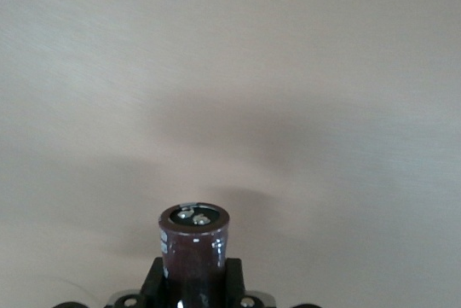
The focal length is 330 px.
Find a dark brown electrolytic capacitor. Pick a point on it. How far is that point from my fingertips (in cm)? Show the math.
Where the fingertips would meet: pixel (196, 289), depth ≈ 16.4 cm
Dark brown electrolytic capacitor: pixel (194, 255), depth ≈ 13.0 cm
Forward = object depth − fingertip depth = 13.0 − 16.4 = -3.4 cm
Right of the fingertips ≈ 0.1 cm
Down from the fingertips ≈ -2.6 cm
Total distance = √(forward² + right² + down²) = √((-3.4)² + 0.1² + (-2.6)²) = 4.3 cm
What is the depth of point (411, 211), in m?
0.214
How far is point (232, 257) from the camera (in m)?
0.217
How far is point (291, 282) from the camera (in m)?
0.222
